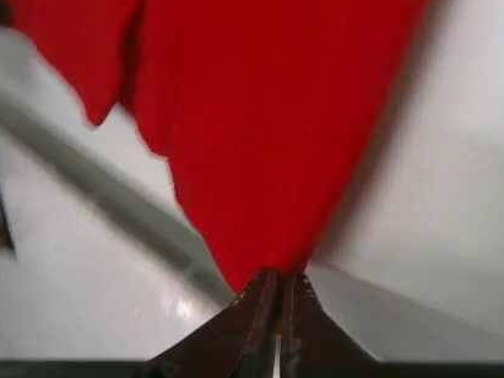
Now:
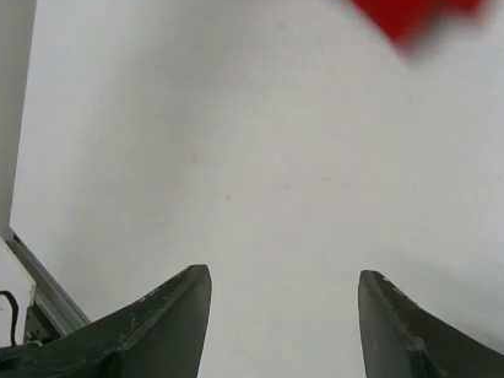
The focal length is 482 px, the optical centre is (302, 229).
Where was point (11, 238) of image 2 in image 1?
out of view
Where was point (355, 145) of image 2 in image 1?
out of view
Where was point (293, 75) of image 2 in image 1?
out of view
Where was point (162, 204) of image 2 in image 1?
out of view
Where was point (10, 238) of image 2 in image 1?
out of view
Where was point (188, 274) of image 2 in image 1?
on the gripper
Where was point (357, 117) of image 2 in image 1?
out of view
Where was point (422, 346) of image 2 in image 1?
on the gripper
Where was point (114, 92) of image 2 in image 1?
out of view
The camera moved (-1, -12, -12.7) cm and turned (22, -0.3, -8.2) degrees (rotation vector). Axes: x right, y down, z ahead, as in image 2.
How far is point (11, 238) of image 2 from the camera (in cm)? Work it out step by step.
In image 1: out of view, so can't triangulate
Estimated depth ≈ 73.0 cm
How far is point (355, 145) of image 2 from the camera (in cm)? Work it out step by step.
In image 1: out of view, so can't triangulate
Estimated depth ≈ 26.4 cm
